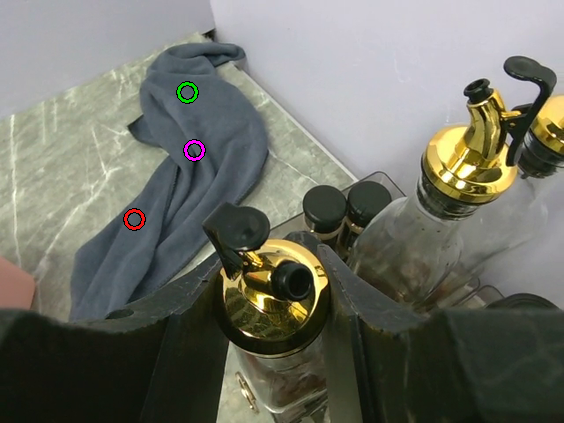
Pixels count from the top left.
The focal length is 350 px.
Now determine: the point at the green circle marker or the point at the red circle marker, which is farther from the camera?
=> point at the green circle marker
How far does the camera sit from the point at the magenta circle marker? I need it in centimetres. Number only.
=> 45.8
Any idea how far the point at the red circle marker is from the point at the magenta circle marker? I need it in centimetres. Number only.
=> 11.8
